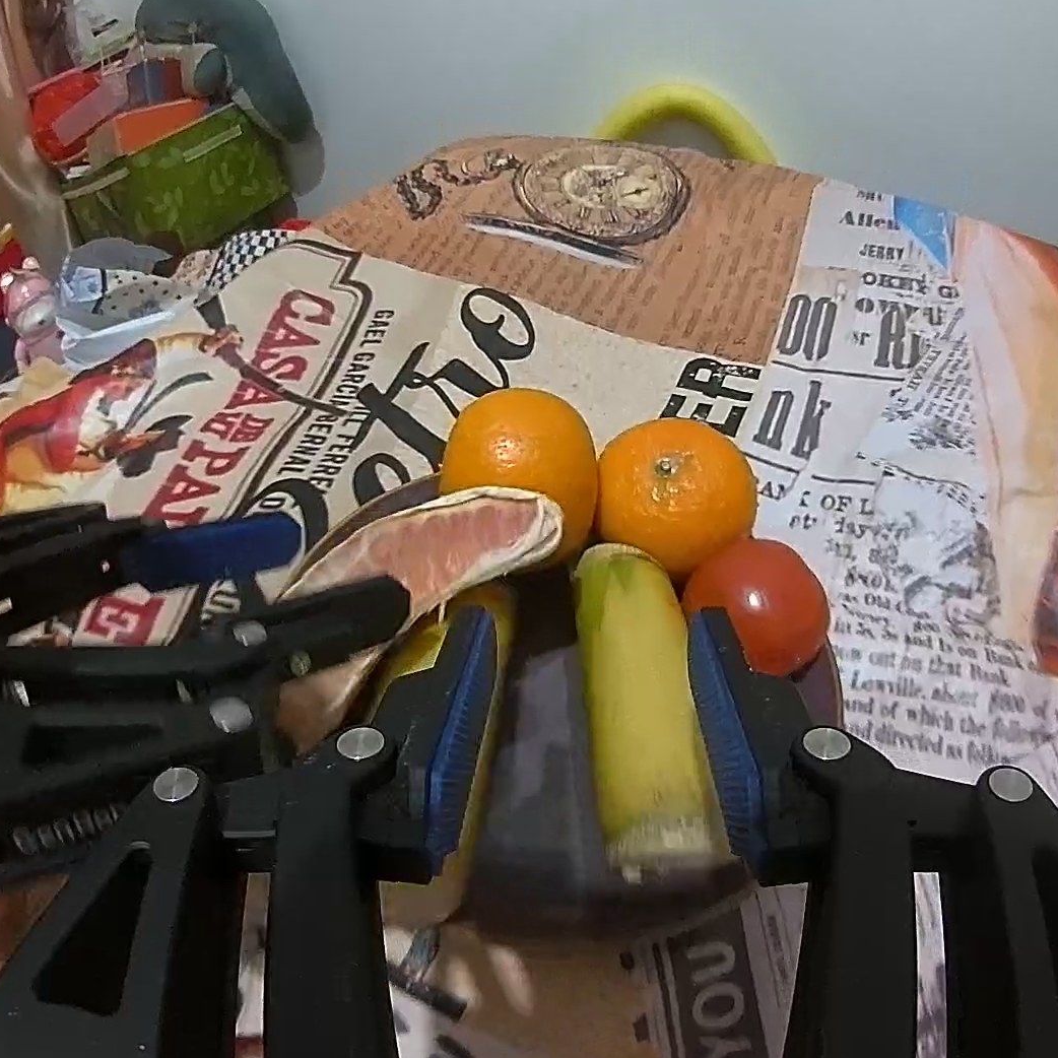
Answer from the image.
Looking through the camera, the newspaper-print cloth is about 28 cm away.
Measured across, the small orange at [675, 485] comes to 6 cm.
